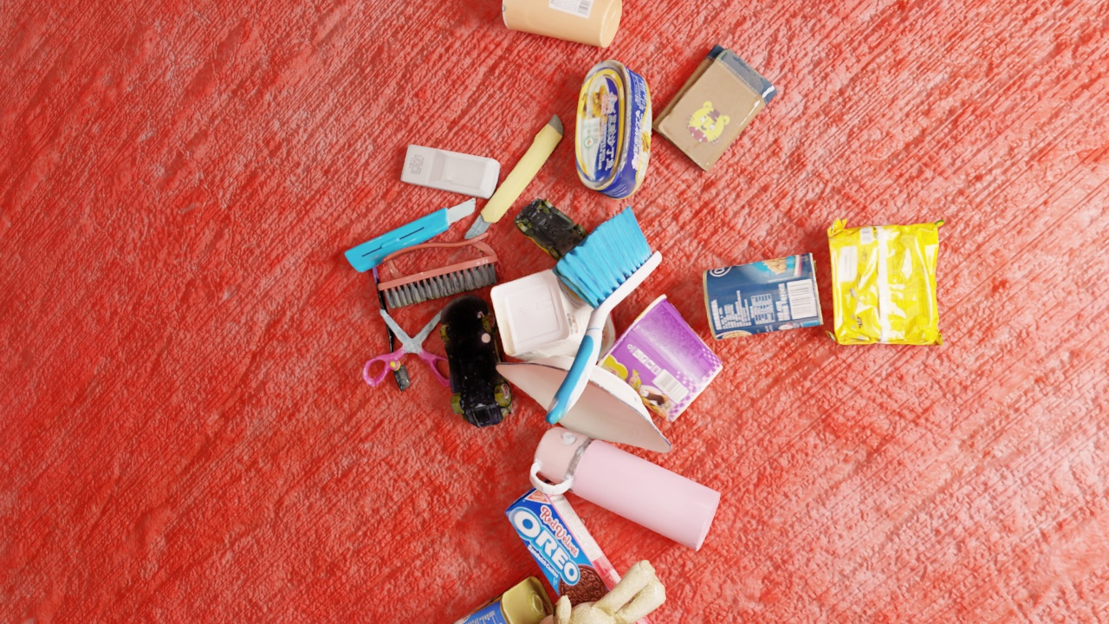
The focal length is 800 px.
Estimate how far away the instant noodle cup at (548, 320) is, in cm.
86.8
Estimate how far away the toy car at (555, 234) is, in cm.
91.4
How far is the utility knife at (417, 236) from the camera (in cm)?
98.9
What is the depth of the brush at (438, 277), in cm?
95.2
